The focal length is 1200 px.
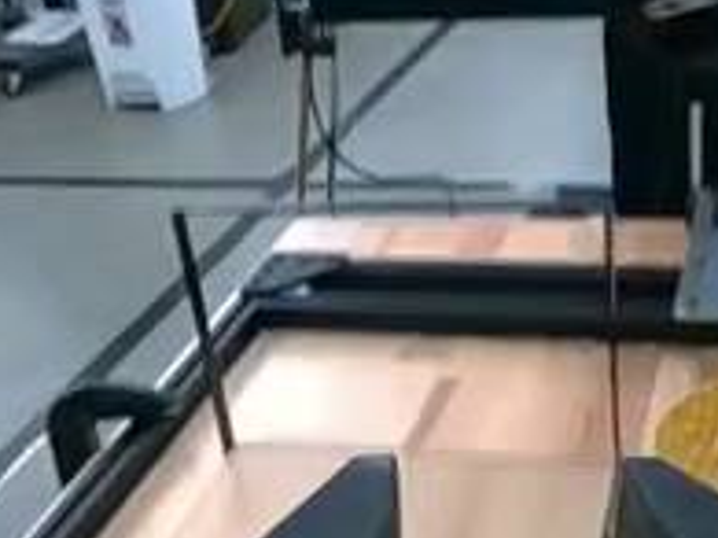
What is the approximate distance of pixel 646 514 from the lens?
0.09 metres

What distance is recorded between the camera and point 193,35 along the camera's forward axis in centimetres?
403.9

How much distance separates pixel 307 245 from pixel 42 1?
4.34m

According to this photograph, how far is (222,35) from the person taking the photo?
4534mm

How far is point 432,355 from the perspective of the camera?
75.8cm

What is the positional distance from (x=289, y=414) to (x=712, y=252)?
299 mm

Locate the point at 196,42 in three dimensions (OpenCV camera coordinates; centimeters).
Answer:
(-54.2, -76.3, 407.8)

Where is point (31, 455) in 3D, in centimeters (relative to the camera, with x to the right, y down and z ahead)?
(-63.0, 36.0, 231.7)

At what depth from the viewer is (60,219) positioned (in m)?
3.38

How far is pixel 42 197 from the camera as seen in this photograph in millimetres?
3548

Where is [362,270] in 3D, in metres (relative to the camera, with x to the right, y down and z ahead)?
(0.004, 0.002, 0.852)

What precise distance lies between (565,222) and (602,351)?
0.18m

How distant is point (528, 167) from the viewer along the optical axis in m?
3.09

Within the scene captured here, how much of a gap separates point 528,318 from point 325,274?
163 mm

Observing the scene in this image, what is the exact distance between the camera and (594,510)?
0.53 metres

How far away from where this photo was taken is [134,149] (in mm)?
3799
